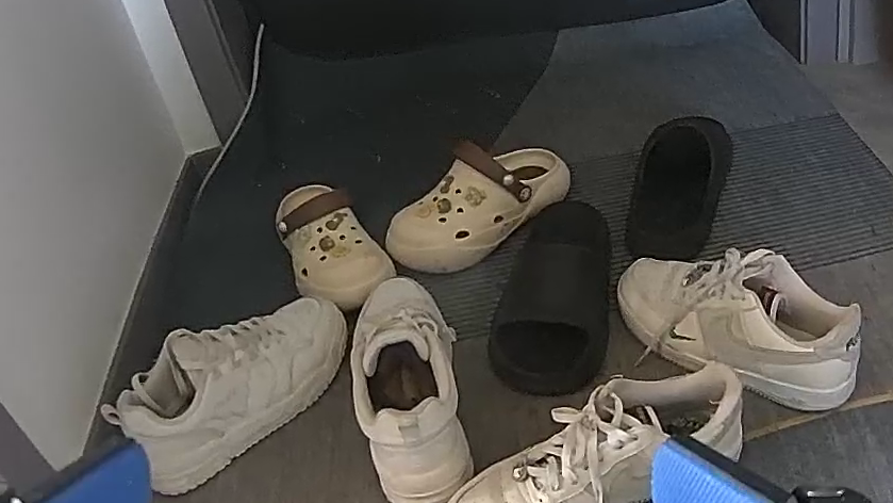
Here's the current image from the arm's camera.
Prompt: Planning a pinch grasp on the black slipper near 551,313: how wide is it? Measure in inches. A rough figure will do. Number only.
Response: 5

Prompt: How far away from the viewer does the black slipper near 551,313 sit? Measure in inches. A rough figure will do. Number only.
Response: 32

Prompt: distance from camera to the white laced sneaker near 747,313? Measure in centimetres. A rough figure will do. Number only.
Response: 70

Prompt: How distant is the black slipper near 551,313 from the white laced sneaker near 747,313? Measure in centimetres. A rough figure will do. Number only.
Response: 21

